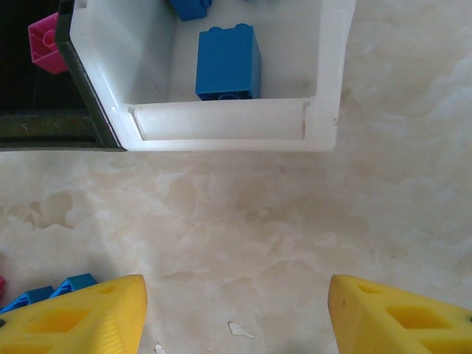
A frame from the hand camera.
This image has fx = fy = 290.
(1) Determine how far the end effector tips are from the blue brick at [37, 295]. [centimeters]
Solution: 17
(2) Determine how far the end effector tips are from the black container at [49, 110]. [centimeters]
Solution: 16
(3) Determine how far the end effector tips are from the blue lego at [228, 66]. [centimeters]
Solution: 12
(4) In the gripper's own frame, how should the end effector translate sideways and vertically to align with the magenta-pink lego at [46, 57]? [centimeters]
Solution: 14 left, 6 up
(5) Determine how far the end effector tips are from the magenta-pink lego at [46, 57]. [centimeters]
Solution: 21
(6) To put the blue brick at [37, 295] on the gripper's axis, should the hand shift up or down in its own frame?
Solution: down
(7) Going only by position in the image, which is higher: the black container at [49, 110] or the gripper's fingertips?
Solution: the black container at [49, 110]
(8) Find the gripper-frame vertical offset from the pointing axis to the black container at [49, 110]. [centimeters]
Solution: 3 up
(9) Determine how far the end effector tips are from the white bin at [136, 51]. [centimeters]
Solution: 14
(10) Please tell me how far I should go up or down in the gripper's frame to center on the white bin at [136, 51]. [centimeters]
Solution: 7 up
